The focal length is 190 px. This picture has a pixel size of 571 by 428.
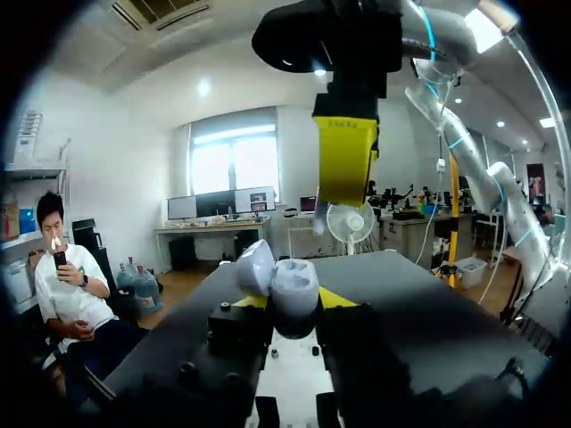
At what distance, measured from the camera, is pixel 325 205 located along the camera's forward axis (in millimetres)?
96

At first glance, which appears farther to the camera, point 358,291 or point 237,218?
point 237,218

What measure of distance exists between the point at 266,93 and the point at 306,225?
203.5cm

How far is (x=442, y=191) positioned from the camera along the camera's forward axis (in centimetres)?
251.4

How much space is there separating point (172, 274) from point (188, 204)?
3.633 ft

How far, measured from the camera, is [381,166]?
8.807 feet

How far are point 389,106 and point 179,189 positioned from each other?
3943 mm

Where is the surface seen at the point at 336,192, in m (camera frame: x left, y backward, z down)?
(-0.019, -0.082, -0.012)

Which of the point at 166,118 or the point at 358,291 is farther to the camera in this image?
the point at 166,118

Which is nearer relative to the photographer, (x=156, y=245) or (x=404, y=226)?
(x=404, y=226)

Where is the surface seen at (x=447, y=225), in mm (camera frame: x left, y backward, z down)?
(-1509, -1388, 69)

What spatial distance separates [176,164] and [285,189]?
2029mm

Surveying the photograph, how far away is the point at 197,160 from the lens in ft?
9.538

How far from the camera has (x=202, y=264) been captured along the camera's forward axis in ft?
9.217

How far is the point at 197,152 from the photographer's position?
9.496 ft

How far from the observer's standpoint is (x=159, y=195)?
239.4 centimetres

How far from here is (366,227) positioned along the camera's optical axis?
119.2cm
